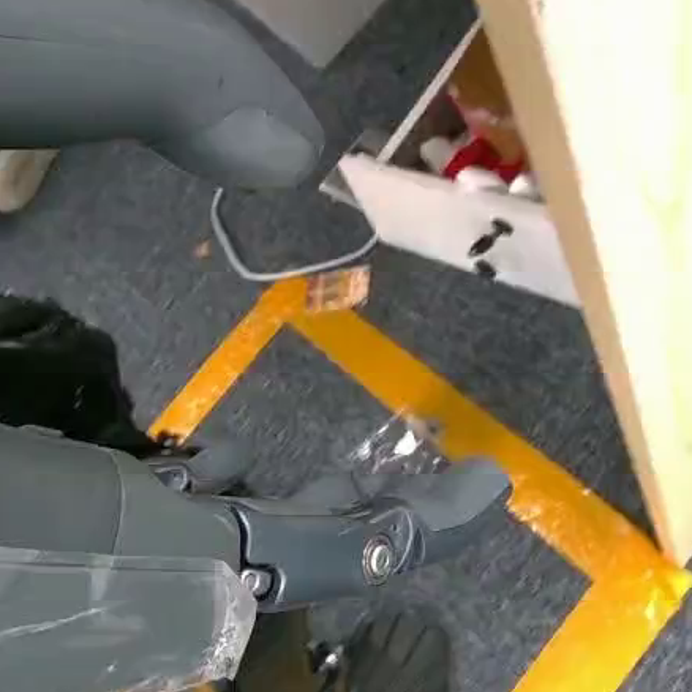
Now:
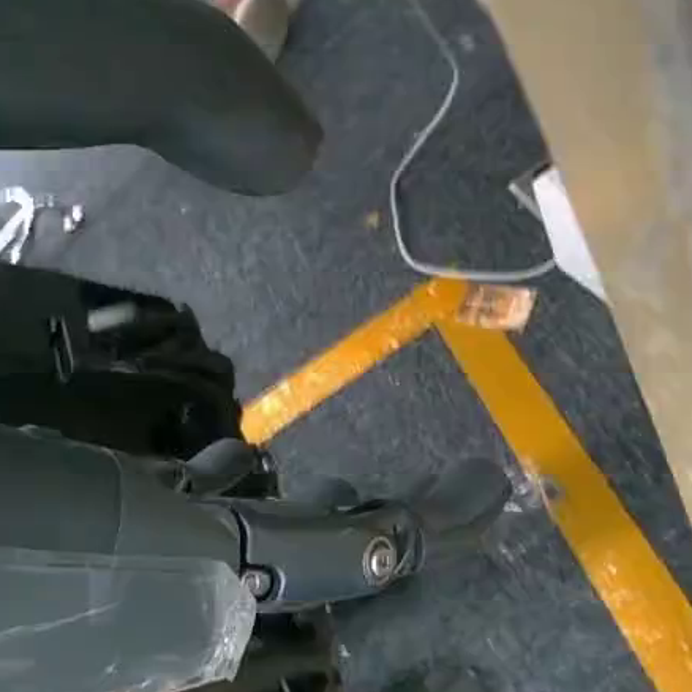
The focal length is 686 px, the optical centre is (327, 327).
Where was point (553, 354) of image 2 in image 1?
[399, 314]
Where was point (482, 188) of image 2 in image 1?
[296, 195]
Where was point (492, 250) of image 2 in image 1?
[319, 244]
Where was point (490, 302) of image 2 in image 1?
[331, 287]
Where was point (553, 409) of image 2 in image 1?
[412, 359]
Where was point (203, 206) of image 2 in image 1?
[27, 285]
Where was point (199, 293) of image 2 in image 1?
hidden
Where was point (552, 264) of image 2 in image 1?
[375, 239]
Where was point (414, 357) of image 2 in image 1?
[275, 356]
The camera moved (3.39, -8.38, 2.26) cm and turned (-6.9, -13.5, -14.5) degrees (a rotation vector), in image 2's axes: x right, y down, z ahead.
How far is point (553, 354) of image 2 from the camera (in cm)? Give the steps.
Same point in image 1: (399, 314)
Lens distortion: small
With the camera's turn undone = (399, 314) rotated by (6.9, 13.5, 14.5) degrees = (581, 269)
Disparity in y = 269 - 354 = -85 px
Pixels from centre = 269 - 327 = -58 px
Depth = (focal length * move down - pixels from centre * move ahead) / disparity = (686 * (-8.38) - (-58) * 2.26) / (-85) = (-5748.68 - (-131.08)) / (-85) = -5617.6 / (-85) = 66.1 cm
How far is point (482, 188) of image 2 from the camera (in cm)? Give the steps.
Same point in image 1: (296, 195)
Lens distortion: small
With the camera's turn undone = (296, 195) rotated by (6.9, 13.5, 14.5) degrees = (507, 120)
Disparity in y = 120 - 188 = -68 px
Pixels from centre = 120 - 327 = -207 px
Depth = (focal length * move down - pixels from centre * move ahead) / disparity = (686 * (-8.38) - (-207) * 2.26) / (-68) = (-5748.68 - (-467.82)) / (-68) = -5280.86 / (-68) = 77.7 cm
